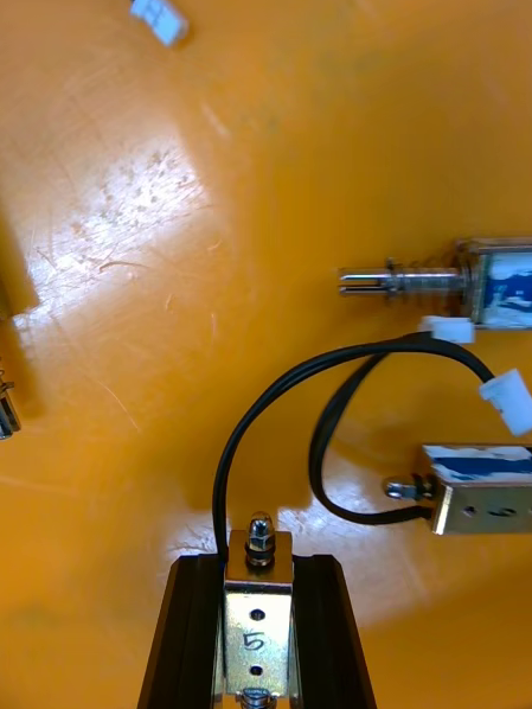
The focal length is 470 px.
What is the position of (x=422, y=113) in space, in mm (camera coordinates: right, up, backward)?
(29, 45, -86)

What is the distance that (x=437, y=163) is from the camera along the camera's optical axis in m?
0.09

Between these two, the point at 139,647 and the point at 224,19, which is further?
the point at 139,647

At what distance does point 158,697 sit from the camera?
67 mm

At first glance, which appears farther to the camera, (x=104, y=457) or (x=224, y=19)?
(x=104, y=457)

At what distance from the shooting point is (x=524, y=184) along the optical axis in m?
0.09

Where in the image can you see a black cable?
(277,387)

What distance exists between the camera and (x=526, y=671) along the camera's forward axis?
136 mm

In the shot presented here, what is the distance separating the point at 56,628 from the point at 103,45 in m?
0.14

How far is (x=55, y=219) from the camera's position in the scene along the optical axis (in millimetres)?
92

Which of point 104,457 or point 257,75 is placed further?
point 104,457

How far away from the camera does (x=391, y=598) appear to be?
127mm

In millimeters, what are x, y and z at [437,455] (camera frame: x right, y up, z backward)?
(39, -23, -106)

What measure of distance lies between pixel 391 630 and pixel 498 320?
95mm

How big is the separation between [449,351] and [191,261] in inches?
2.25

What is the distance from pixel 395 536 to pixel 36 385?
0.311ft

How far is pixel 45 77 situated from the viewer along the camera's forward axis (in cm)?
8.3

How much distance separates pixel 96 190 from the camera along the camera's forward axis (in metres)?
0.09
